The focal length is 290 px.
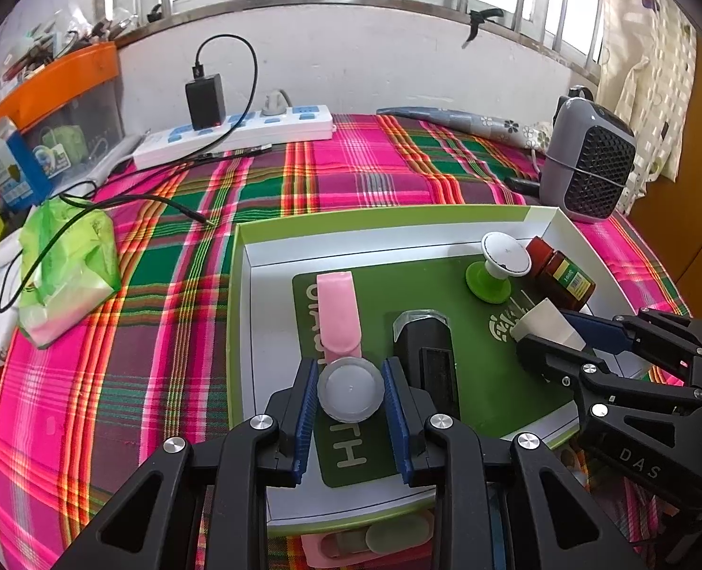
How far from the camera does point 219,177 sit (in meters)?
0.26

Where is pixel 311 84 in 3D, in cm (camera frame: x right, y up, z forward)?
(-7.2, 37.5, 44.7)

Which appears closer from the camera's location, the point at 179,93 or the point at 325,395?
the point at 325,395

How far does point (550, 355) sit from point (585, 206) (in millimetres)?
212

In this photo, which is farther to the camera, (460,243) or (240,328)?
(460,243)

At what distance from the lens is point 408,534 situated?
7.3 centimetres

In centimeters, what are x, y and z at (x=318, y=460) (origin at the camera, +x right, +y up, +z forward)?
(-1.4, -7.5, 10.8)

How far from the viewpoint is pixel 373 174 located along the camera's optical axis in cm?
25.2

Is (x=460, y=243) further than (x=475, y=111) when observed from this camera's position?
No

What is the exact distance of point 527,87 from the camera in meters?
0.47

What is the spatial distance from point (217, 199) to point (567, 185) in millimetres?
328

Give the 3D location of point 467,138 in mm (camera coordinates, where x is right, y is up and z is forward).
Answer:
(174, 219, 370)

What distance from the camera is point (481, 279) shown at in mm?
170

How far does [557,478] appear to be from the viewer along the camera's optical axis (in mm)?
47

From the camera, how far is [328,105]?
0.48m

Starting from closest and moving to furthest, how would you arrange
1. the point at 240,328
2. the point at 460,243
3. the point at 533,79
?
1. the point at 240,328
2. the point at 460,243
3. the point at 533,79

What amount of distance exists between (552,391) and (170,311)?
0.762 feet

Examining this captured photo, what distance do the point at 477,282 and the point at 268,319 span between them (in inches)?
4.98

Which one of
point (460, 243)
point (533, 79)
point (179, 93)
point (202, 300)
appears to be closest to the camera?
point (202, 300)

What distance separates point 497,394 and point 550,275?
87 mm

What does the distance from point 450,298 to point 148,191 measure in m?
0.30

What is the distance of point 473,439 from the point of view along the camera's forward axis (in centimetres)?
6.8

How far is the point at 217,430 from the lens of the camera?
0.373 ft
